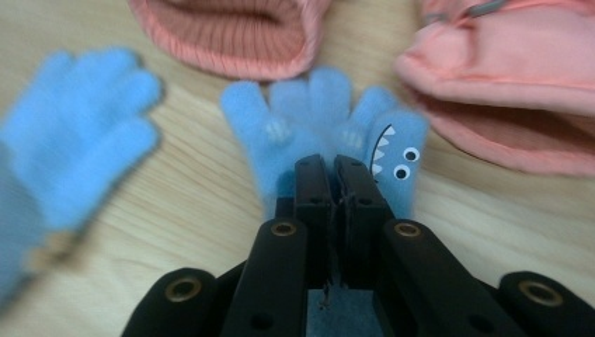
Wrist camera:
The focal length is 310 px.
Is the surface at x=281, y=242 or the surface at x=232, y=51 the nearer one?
surface at x=281, y=242
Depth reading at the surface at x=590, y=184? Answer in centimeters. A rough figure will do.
13
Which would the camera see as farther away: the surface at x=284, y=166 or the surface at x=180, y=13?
surface at x=180, y=13
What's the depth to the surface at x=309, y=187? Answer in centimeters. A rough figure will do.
8
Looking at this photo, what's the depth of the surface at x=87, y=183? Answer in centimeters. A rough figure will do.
14
